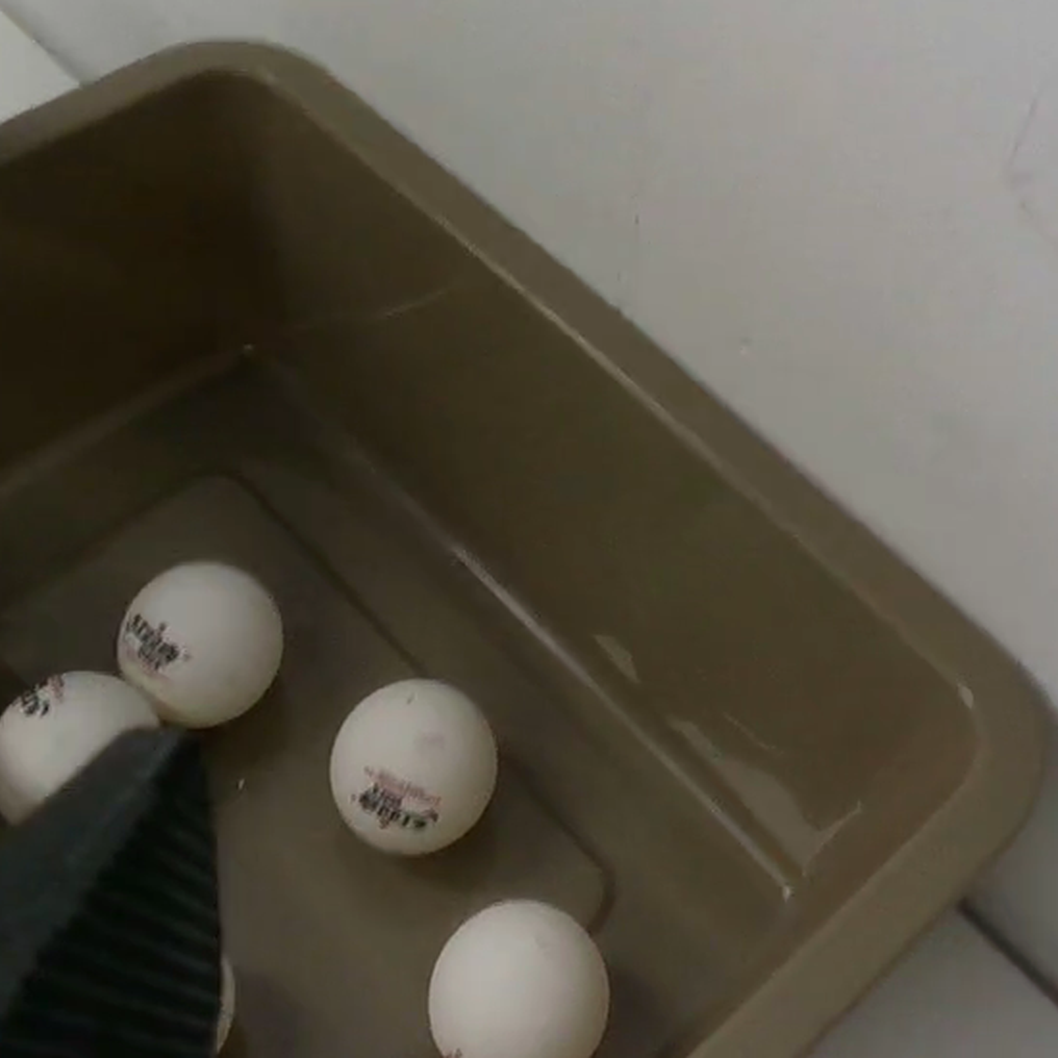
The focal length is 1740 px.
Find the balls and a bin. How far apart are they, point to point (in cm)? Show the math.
Balls: pixel (412, 764), depth ~ 40.5 cm
Bin: pixel (862, 637), depth ~ 39.2 cm
Difference in the image plane ~ 10.7 cm
Depth difference = 40.5 - 39.2 = 1.3 cm
Distance = sqrt(difference in the image plane**2 + depth difference**2) = sqrt(10.7**2 + 1.3**2) = 10.8 cm
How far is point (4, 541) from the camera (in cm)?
48.7
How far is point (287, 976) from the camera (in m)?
0.414
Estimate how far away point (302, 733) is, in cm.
45.3
